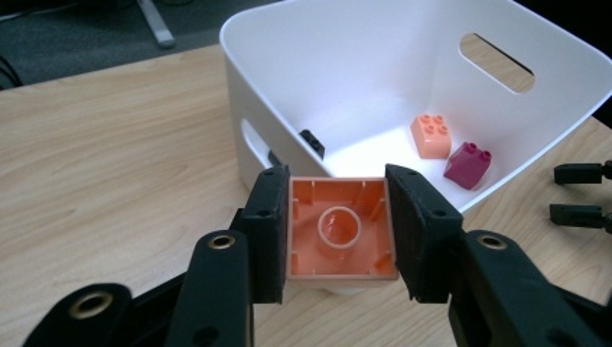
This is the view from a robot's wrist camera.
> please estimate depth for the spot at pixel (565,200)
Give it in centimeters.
34.7 cm
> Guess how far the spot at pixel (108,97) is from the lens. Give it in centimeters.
34.2 cm
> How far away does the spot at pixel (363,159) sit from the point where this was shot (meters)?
0.335 m
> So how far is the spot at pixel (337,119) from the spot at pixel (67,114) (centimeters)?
28.4 cm
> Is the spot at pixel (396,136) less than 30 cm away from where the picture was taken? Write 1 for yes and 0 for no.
0
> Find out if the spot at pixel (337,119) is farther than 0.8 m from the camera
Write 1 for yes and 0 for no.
0
